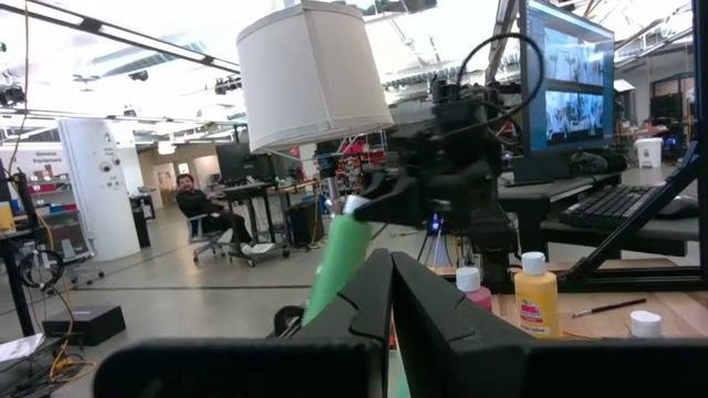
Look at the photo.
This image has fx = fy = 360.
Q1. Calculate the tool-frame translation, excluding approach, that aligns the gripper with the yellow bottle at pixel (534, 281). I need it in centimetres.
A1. It's 19.1 centimetres to the right and 16.8 centimetres down.

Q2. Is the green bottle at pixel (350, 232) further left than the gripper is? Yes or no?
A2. yes

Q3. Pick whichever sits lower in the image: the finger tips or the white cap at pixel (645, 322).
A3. The white cap at pixel (645, 322) is lower in the image.

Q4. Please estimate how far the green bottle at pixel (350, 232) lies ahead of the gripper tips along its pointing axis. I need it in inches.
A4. Still 8.5 inches.

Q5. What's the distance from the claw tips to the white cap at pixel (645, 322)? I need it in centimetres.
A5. Approximately 36.2 centimetres.

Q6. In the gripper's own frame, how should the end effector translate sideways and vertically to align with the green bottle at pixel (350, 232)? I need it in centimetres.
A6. To center the green bottle at pixel (350, 232) on the tool axis, the gripper moves 1.8 centimetres to the left and 8.9 centimetres down.

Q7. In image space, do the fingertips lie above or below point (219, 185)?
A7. In the picture, the fingertips are below point (219, 185).

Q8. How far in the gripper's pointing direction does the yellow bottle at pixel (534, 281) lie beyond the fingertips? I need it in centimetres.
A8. 25.5 centimetres forward.

